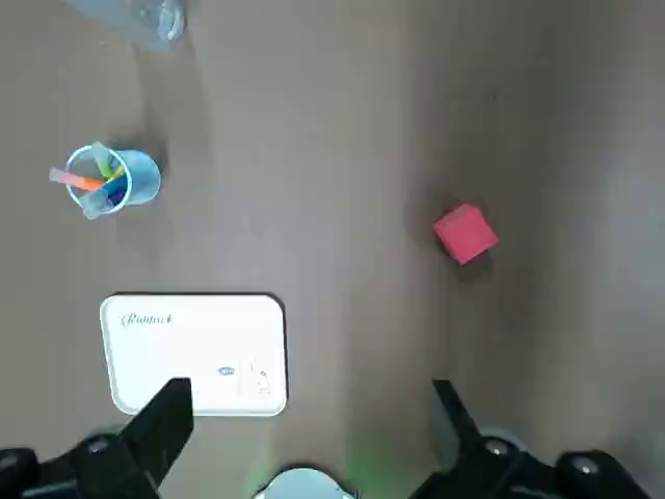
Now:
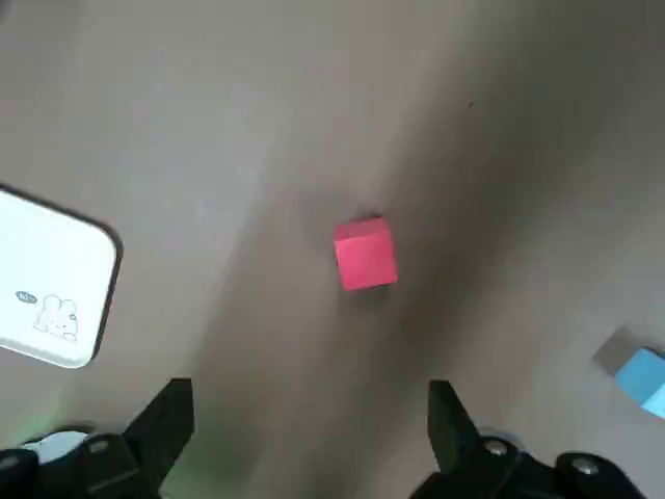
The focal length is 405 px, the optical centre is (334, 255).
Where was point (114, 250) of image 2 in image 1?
[280, 308]
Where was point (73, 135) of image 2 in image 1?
[229, 237]
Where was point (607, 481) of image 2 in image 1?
on the gripper
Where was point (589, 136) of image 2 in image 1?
[589, 82]
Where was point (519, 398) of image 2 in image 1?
[635, 303]
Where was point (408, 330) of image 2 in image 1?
[518, 282]
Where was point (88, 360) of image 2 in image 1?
[284, 404]
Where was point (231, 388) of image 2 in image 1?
[398, 385]
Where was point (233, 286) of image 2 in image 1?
[372, 301]
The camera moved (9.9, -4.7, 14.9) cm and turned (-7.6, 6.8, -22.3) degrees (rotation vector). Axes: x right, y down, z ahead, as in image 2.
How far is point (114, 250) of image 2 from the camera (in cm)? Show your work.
In image 1: (280, 308)
Lens distortion: small
Without the rotation = (280, 308) rotated by (7.6, -6.8, 22.3) degrees = (225, 222)
Shift in x = 225 - 114 = 111 px
Pixels from centre = 225 - 334 = -109 px
Depth = (focal length * move right - pixels from centre * move ahead) / shift = (405 * 9.9 - (-109) * 14.9) / 111 = (4009.5 - (-1624.1)) / 111 = 5633.6 / 111 = 50.8 cm
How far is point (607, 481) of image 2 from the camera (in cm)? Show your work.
In image 1: it moves with the camera, so can't triangulate
Estimated depth ~ 8.4 cm
